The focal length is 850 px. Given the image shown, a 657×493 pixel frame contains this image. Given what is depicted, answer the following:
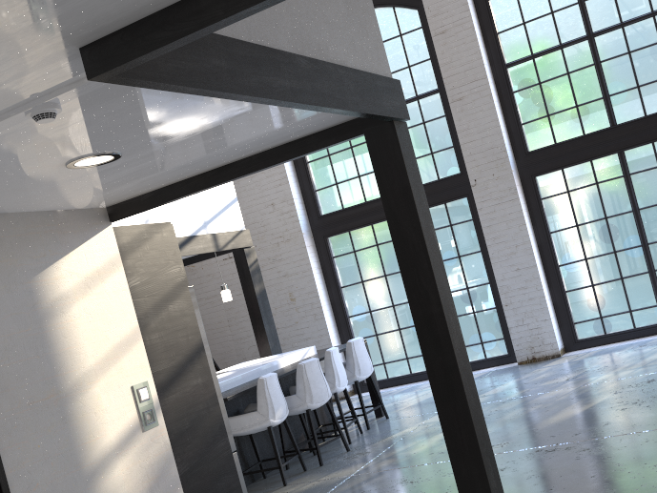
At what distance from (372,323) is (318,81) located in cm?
849

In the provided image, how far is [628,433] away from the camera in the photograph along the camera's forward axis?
5.78m

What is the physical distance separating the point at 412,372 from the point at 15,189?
8.21 meters

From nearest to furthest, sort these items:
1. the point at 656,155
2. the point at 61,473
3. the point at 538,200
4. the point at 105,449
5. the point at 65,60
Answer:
the point at 65,60 → the point at 61,473 → the point at 105,449 → the point at 656,155 → the point at 538,200

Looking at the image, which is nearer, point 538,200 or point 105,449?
point 105,449

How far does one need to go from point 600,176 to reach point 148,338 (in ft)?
22.1

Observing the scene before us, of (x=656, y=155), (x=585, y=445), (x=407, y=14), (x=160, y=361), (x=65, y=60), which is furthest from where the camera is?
(x=407, y=14)

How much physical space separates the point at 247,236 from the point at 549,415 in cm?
407

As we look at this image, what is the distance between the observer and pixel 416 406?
930 cm

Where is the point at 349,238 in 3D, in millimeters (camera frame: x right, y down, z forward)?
(291, -102, 11582)

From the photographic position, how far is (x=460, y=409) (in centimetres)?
379

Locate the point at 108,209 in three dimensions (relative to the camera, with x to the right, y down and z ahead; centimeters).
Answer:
(-122, -20, 481)

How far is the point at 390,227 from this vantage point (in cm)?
388

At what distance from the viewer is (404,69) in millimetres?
11009

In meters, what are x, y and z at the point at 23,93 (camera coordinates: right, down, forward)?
(-0.85, -0.43, 2.46)

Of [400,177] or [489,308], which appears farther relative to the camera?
[489,308]

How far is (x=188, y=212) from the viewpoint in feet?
28.9

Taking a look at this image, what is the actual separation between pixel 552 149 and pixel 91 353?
281 inches

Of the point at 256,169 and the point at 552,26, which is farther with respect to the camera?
the point at 552,26

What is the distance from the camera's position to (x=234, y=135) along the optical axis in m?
3.76

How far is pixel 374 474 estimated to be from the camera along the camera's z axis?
21.9ft

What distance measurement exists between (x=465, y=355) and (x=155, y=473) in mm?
1871

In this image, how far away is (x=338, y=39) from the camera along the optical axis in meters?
3.56
